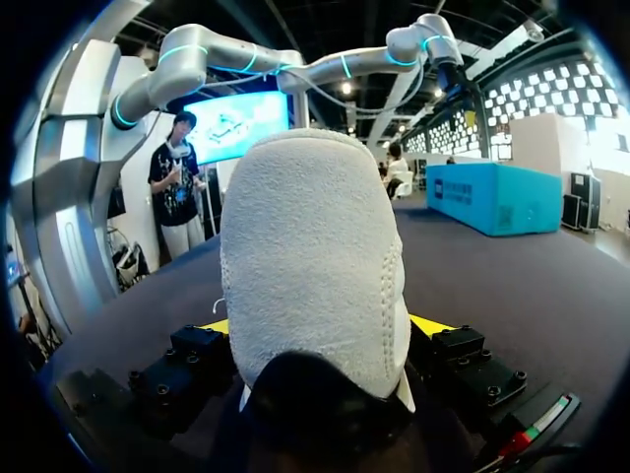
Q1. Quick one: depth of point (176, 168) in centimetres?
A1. 117.0 cm

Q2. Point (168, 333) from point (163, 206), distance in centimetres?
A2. 159.1 cm

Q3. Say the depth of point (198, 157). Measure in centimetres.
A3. 150.3 cm

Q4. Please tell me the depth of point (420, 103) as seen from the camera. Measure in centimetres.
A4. 545.8 cm

